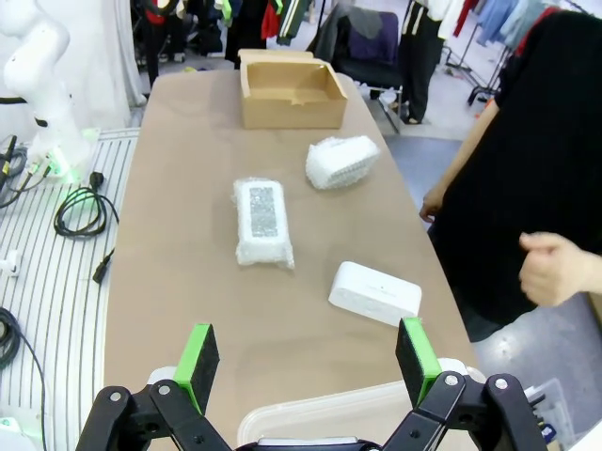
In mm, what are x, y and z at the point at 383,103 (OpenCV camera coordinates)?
(685, -1071, 2670)

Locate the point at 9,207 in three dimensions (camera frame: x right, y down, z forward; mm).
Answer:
(-802, -69, 699)

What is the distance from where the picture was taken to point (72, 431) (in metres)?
0.447

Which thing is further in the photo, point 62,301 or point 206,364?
point 62,301

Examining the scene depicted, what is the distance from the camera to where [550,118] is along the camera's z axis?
44.6 cm

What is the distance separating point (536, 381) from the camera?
1387mm

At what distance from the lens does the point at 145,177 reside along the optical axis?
2.136 feet

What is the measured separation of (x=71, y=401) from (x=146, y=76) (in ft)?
8.520

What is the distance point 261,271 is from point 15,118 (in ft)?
6.531

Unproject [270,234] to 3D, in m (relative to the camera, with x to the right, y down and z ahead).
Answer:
(-0.048, 0.003, 0.539)

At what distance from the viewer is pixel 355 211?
2.195ft

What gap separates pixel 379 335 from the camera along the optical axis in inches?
20.47

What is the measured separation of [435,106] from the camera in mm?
2815

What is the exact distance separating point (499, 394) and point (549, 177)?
0.555 metres

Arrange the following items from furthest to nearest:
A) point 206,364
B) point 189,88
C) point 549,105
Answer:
point 189,88, point 549,105, point 206,364

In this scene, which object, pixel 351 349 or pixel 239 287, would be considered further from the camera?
pixel 239 287

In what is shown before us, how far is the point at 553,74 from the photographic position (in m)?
0.419

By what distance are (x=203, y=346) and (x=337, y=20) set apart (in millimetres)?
2450

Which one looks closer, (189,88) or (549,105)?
(549,105)

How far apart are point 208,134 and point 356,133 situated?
0.358 meters

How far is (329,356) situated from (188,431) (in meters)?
0.442

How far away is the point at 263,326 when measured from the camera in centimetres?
50.6

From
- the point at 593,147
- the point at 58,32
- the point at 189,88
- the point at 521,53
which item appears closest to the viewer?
the point at 593,147
